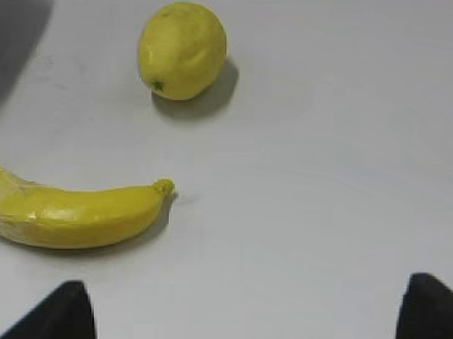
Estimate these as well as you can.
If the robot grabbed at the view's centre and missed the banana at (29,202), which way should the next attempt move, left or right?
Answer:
left
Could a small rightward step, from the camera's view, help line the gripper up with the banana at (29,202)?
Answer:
no
